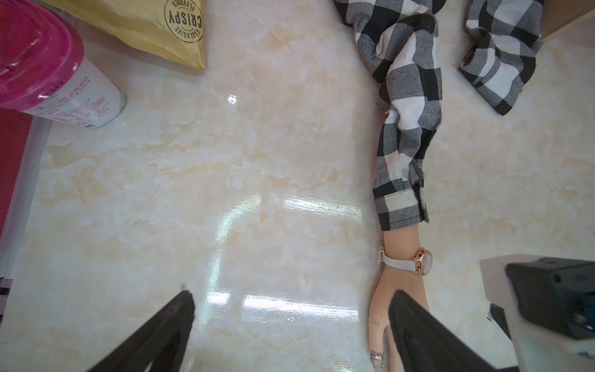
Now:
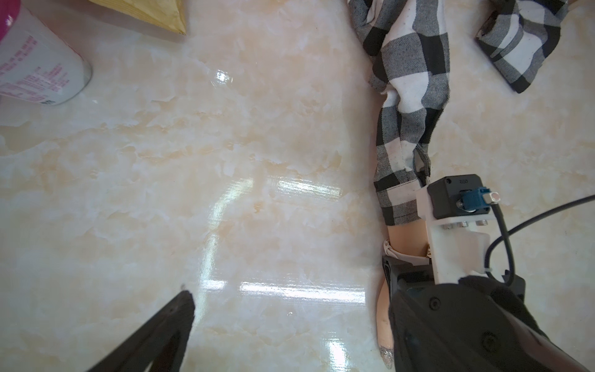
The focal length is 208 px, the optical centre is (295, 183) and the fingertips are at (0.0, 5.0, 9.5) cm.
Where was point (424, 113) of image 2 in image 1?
[420, 131]
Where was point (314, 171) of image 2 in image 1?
[314, 185]
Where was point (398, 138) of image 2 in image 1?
[397, 151]
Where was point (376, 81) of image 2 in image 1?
[382, 103]
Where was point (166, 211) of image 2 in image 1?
[181, 219]
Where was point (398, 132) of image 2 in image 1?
[397, 146]
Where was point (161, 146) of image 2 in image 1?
[179, 162]
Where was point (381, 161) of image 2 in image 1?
[380, 170]
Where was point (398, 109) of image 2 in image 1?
[398, 126]
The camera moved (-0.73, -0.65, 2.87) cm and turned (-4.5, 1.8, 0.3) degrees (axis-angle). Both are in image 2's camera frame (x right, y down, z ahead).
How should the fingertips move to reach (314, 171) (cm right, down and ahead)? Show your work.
In image 1: (314, 185)
Lens distortion: small
Without the rotation = (314, 185) rotated by (4.5, -1.8, -0.3) degrees = (307, 169)
Parallax in x = 307 − 314 = -7 px, too small to triangulate
Estimated depth ≈ 26.4 cm
Right of the camera ≈ 2.5 cm
Down from the camera ≈ -1.4 cm
Offset = (right, down, depth) − fingertips = (2.5, -1.4, 26.4) − (0.0, 5.0, 9.5) = (2.5, -6.4, 16.9) cm
Between the fingers? no
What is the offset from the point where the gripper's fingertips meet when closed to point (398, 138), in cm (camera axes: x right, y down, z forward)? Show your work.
In image 1: (397, 151)
Lens distortion: small
Without the rotation = (397, 151) rotated by (4.5, -1.8, -0.3) degrees = (390, 134)
Parallax in x = 390 − 398 = -8 px, too small to triangulate
Estimated depth ≈ 23.0 cm
Right of the camera ≈ 11.5 cm
Down from the camera ≈ -4.7 cm
Offset = (right, down, depth) − fingertips = (11.5, -4.7, 23.0) − (0.0, 5.0, 9.5) = (11.5, -9.7, 13.5) cm
Between the fingers? no
